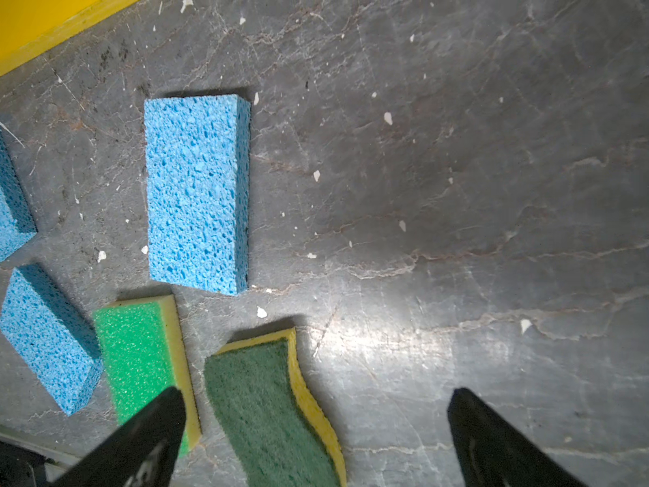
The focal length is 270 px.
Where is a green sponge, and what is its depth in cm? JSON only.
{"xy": [136, 325], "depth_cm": 20.9}
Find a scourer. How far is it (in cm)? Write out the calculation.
Location: (276, 427)
Endpoints: (228, 438), (316, 403)
Span in pixels = sqrt((316 - 228)**2 + (438 - 403)**2) = 95 px
Physical span ~ 6.4 cm
Depth = focal length * physical span / span in pixels = 270 * 6.4 / 95 = 18.2 cm
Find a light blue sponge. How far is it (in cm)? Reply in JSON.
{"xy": [198, 127], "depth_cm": 17.6}
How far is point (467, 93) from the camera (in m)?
0.139
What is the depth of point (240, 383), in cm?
18.0
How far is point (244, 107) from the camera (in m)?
0.172
